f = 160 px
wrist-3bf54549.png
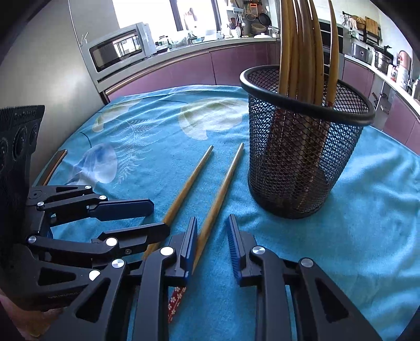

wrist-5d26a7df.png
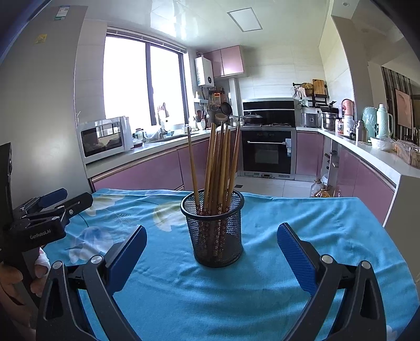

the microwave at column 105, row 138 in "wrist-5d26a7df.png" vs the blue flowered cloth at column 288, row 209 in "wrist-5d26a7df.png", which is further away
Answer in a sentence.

The microwave is the more distant one.

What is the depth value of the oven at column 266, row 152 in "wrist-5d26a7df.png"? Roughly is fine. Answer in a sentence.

It's 2.26 metres away.

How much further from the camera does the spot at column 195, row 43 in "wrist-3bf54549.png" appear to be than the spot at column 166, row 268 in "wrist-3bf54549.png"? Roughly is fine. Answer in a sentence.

It's 1.05 metres deeper.

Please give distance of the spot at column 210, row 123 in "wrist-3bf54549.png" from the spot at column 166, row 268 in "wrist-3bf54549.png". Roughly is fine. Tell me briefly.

Close to 0.20 metres.

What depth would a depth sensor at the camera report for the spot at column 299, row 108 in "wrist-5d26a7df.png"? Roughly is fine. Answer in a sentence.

The camera is 2.16 metres from the spot at column 299, row 108 in "wrist-5d26a7df.png".

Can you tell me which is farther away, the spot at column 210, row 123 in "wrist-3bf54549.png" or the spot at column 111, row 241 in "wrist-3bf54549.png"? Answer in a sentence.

The spot at column 210, row 123 in "wrist-3bf54549.png" is further away.

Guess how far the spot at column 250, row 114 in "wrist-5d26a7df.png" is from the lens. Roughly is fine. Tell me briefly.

Roughly 2.35 metres from the viewpoint.

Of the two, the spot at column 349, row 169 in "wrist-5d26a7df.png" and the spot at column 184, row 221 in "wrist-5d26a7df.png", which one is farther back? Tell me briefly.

The spot at column 349, row 169 in "wrist-5d26a7df.png".

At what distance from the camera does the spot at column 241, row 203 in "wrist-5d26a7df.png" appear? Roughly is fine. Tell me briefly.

Somewhere near 0.21 metres.

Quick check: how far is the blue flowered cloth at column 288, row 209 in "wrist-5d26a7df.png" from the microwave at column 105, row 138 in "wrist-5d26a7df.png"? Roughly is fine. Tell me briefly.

Roughly 1.05 metres.

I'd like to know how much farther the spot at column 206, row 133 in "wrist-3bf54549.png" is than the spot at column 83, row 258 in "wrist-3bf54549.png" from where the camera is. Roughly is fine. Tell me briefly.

0.15 metres behind.

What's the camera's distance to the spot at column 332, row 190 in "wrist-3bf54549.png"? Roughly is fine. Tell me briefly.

0.13 metres.

